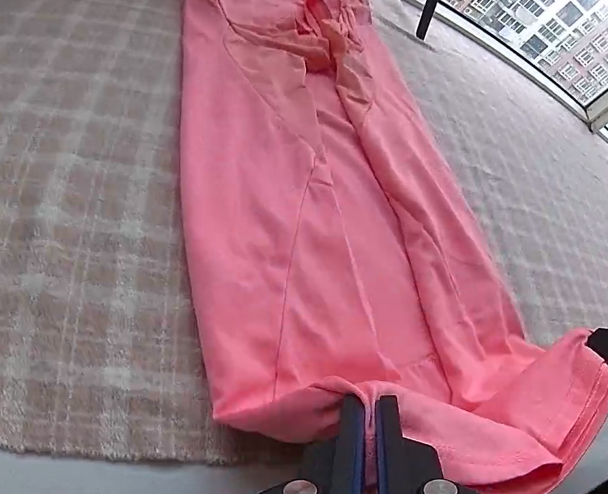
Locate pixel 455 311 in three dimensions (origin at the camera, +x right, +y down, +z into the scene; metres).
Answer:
(0.096, 0.040, 0.253)

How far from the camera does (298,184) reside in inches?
10.13

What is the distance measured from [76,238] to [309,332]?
0.133 meters

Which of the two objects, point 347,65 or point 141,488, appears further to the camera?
point 347,65

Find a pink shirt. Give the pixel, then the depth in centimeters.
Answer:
(309, 203), 25.2 centimeters

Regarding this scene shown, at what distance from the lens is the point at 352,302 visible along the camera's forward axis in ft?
0.741

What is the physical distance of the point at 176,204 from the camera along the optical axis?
0.231 meters

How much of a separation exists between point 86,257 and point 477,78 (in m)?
0.601

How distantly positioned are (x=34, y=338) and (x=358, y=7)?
46.3cm

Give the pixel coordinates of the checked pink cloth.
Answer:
(3,190)

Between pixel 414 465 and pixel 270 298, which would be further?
pixel 270 298

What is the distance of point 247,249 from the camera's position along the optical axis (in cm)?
22.1

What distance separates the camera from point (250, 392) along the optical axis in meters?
0.176

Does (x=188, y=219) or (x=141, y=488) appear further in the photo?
(x=188, y=219)

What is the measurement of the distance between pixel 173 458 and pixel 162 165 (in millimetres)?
163

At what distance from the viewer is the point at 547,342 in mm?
304

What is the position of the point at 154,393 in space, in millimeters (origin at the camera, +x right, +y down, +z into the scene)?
(-69, 63, 173)

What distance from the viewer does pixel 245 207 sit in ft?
0.769

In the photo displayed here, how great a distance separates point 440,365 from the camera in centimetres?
23.1
